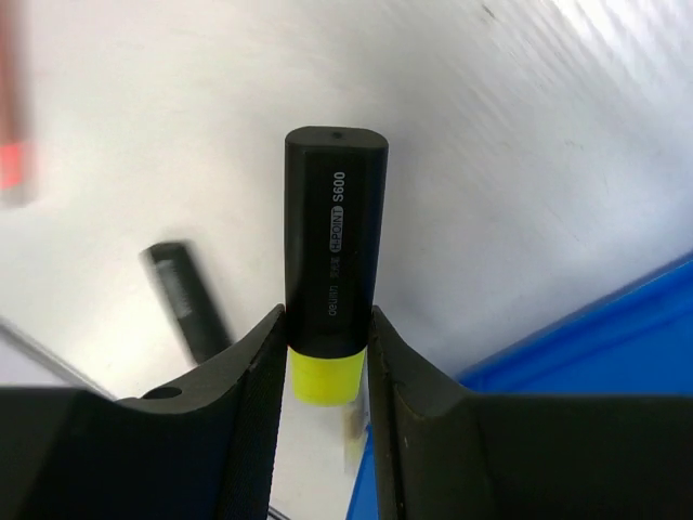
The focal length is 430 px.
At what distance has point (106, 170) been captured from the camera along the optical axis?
0.213 m

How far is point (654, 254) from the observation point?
0.540ft

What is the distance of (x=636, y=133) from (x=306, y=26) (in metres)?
0.123

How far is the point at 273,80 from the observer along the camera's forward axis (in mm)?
168

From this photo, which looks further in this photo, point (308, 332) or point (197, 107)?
point (197, 107)

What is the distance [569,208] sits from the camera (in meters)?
0.164

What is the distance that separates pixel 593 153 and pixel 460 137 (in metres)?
0.048

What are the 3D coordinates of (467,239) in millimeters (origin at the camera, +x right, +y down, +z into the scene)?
(52, -11, 182)

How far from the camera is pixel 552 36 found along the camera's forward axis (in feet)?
0.449

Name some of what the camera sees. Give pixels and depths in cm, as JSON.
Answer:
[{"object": "blue tray", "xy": [606, 348], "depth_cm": 16.4}]

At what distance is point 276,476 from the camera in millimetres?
104

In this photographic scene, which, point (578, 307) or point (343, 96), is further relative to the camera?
point (578, 307)

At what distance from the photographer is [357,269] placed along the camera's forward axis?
121mm

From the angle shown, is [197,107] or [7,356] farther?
[7,356]

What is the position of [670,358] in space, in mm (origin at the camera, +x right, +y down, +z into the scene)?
(107, 30, 139)

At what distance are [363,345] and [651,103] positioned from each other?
0.410 feet

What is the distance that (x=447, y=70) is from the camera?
15.0cm

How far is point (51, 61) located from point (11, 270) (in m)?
0.158
